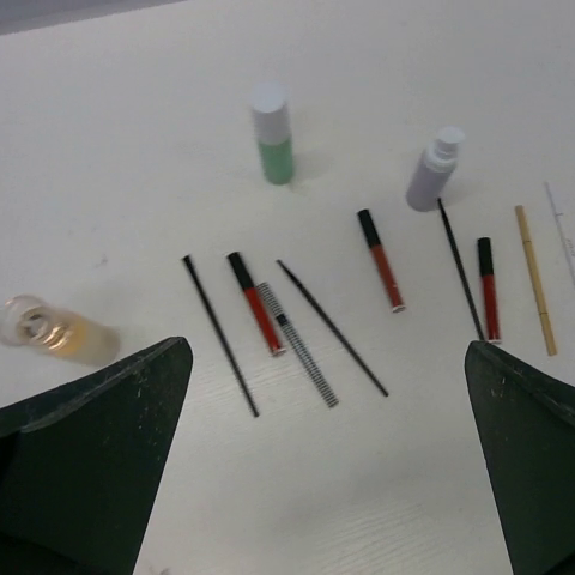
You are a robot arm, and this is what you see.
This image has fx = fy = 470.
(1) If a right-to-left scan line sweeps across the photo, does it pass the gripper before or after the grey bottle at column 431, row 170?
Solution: after
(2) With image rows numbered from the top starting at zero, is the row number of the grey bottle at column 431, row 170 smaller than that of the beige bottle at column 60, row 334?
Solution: yes
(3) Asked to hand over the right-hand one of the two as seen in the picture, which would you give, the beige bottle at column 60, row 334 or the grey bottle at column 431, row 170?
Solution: the grey bottle
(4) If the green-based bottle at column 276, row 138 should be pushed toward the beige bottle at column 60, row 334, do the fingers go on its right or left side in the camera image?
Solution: right
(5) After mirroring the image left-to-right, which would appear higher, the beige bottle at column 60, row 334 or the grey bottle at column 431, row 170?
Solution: the grey bottle
